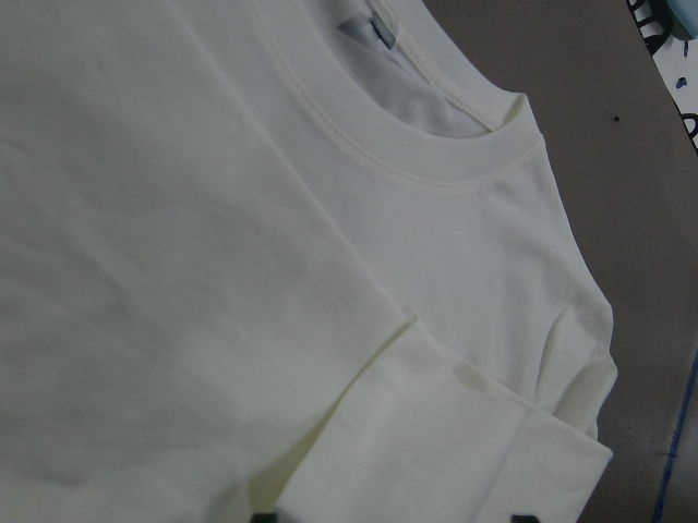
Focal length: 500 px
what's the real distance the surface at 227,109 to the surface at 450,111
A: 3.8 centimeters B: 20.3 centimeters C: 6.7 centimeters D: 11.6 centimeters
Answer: D
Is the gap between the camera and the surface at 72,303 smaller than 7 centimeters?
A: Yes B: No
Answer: B
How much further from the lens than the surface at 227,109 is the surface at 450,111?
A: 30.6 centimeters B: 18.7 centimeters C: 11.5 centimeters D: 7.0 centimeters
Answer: D
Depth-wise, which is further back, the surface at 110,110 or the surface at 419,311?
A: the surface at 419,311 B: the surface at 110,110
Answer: A
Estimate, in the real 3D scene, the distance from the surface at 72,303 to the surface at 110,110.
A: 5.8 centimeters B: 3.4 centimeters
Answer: A
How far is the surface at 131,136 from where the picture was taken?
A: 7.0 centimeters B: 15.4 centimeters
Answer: B
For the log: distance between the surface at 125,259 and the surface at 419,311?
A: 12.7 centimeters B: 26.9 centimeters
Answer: A
